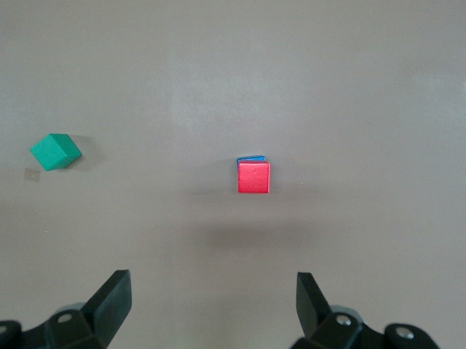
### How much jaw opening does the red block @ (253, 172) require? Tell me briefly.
Around 4.9 centimetres, I'd say.

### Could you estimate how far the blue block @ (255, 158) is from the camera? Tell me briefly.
Its depth is about 49.4 centimetres.

